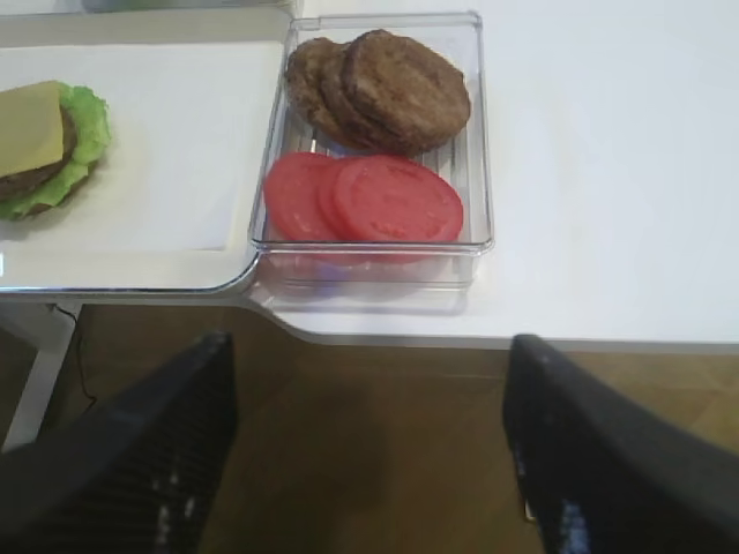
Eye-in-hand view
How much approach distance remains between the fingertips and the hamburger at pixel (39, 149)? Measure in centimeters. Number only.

25.5

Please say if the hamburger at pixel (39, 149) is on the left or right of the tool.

left

